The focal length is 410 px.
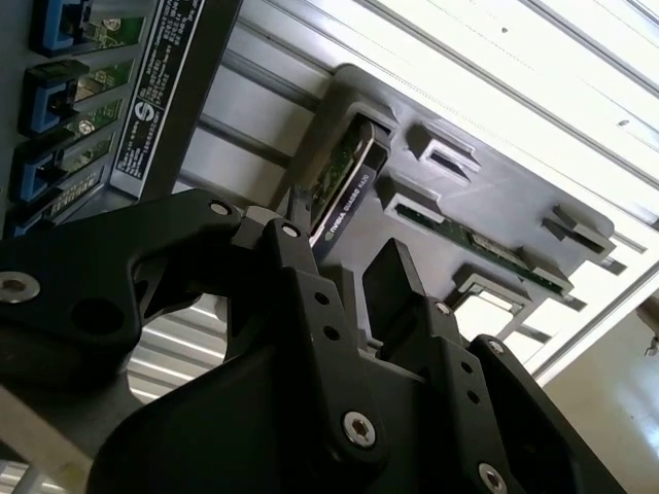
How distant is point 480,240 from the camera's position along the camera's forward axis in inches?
10.41

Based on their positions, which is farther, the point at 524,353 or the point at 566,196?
the point at 524,353

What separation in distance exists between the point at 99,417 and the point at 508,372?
0.090 m

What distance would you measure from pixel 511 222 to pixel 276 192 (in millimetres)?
158

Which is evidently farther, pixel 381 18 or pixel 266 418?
pixel 381 18

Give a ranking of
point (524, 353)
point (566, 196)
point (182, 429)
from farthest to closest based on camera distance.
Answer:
point (524, 353) > point (566, 196) > point (182, 429)

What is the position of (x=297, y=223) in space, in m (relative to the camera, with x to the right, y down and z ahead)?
(-0.010, -0.007, 0.124)

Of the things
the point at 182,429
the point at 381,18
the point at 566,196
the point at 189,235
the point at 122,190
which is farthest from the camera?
the point at 566,196

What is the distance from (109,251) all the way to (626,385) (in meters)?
2.166

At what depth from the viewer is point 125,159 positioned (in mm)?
232

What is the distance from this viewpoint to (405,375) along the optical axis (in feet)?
0.294

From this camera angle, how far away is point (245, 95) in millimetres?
235

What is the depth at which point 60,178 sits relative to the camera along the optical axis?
0.118 m

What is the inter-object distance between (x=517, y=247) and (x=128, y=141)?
0.257 metres

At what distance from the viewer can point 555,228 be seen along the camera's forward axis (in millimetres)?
262

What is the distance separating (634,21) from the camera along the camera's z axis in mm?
220

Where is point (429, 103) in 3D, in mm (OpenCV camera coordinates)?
(59, -84, 238)

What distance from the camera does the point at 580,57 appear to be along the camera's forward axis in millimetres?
228

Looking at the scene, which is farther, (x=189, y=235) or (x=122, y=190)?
(x=122, y=190)

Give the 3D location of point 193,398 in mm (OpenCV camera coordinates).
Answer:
(-21, 23, 62)

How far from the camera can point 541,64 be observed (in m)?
0.229

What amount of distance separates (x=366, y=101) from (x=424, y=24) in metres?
0.051

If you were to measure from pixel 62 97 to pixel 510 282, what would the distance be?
0.285 meters
